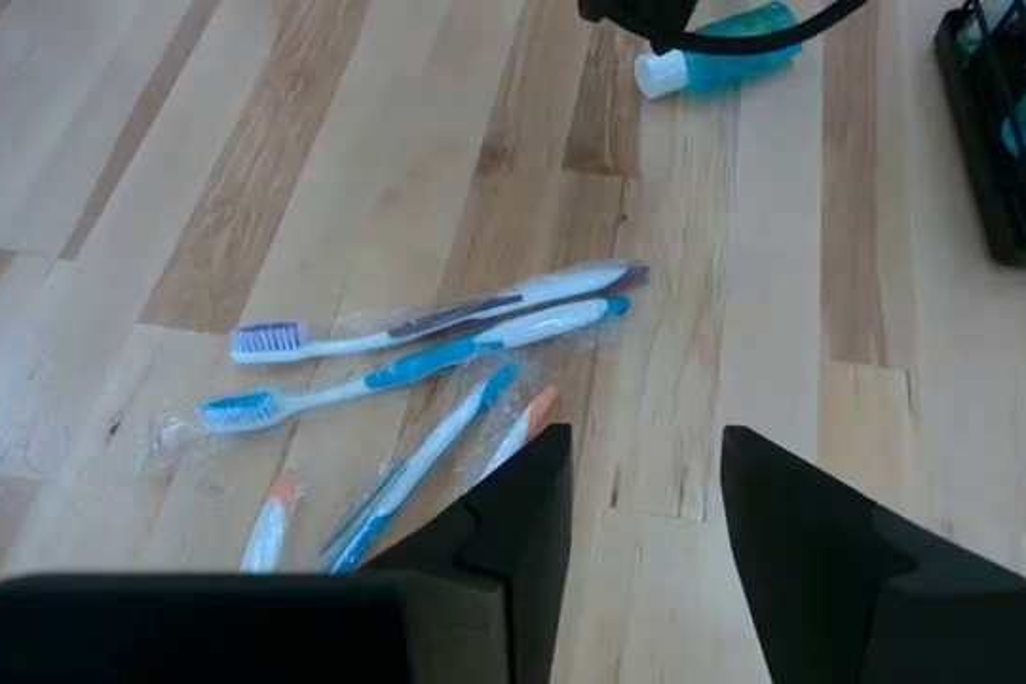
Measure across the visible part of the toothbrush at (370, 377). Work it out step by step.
Physical size ≈ 18.4 cm
Edge pixels: (203, 423), (628, 308)
Size in the image = √((628 − 203)² + (423 − 308)²) = 440 px
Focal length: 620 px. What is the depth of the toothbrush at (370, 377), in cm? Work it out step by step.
Depth = focal length × physical size / size in the image = 620 × 18.4 / 440 = 25.9 cm
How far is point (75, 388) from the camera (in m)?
0.268
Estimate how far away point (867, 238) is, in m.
0.299
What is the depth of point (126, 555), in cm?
24.1
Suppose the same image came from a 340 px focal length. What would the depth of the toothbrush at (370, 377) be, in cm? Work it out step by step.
Depth = focal length × physical size / size in the image = 340 × 18.4 / 440 = 14.2 cm
